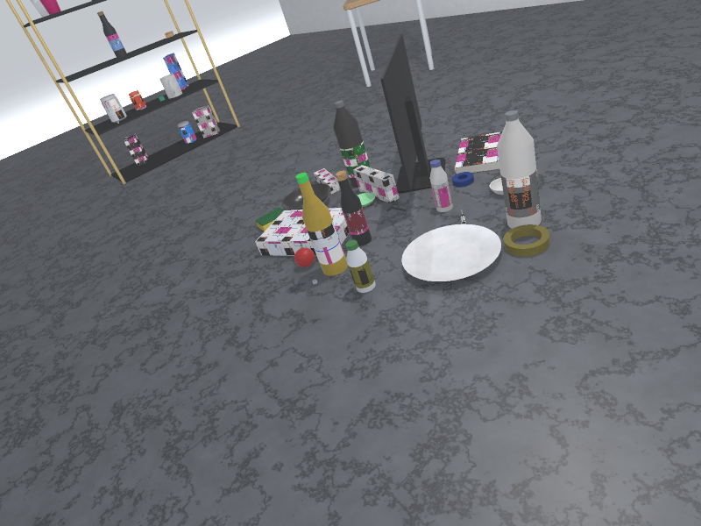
* **real distance the sponge seen at x=268, y=218 to the bottle seen at x=519, y=173:** 0.90 metres
* **sensor-to-spot at pixel x=90, y=238 distance:** 2.25 metres
* **the bottle seen at x=519, y=173 camera range:** 1.26 metres
